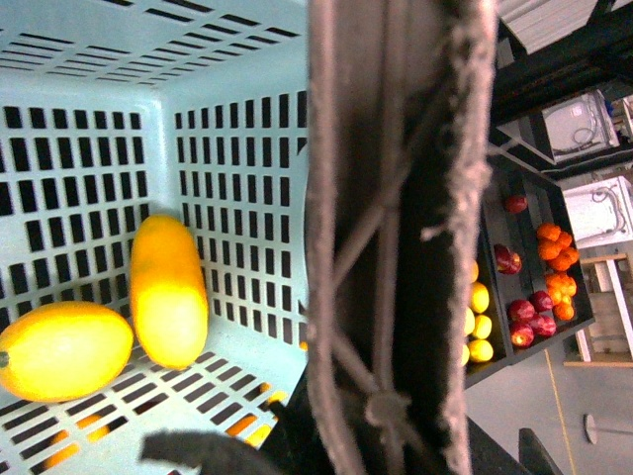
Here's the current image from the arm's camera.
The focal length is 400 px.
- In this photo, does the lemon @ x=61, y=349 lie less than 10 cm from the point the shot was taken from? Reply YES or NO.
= NO
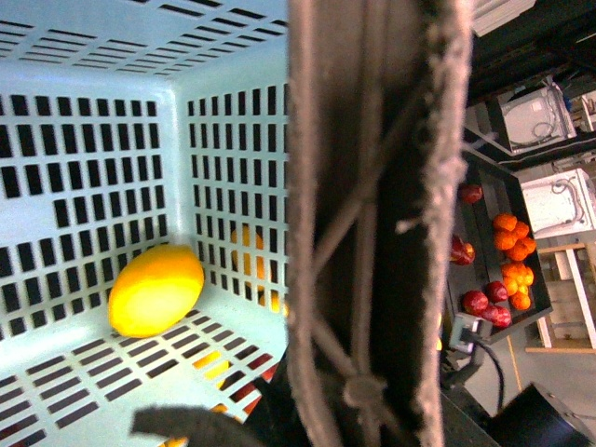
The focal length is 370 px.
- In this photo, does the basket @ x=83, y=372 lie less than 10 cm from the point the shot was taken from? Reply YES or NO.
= NO
